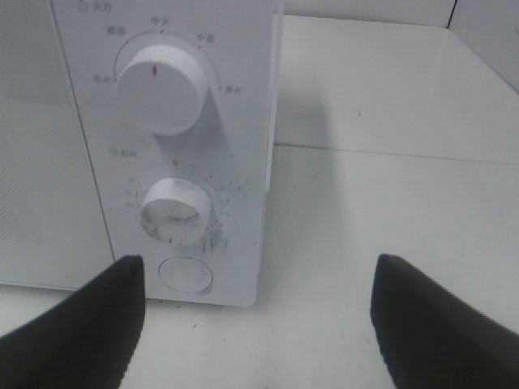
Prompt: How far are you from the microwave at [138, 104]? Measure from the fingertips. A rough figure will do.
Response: Around 10 centimeters.

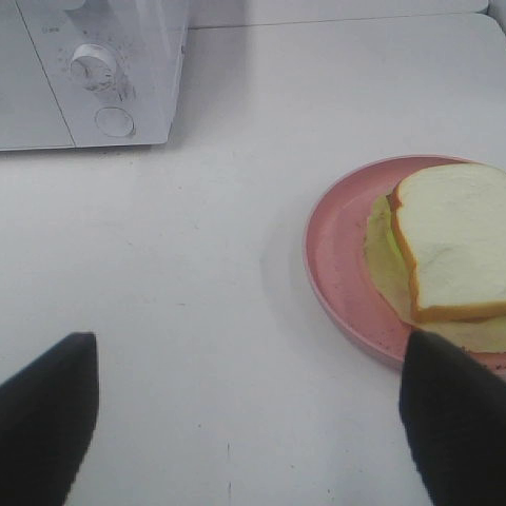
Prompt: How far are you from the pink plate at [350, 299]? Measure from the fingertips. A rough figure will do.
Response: Around 30 centimeters.

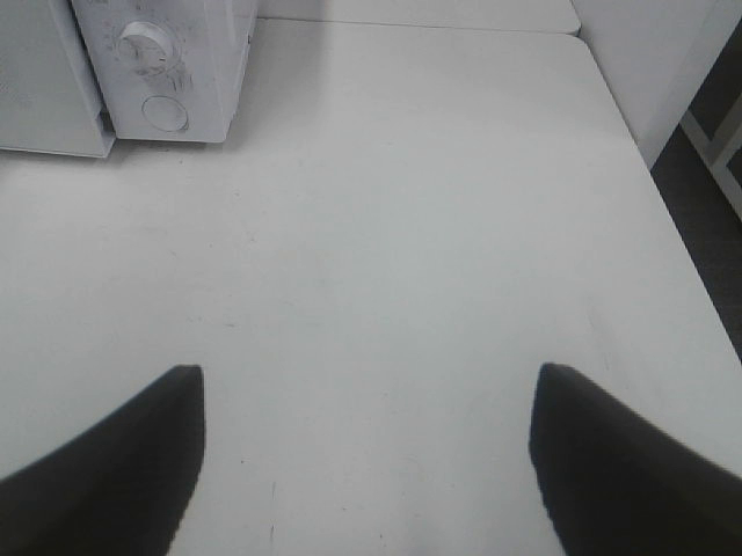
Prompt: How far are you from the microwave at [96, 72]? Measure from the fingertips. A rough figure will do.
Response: Around 43 centimeters.

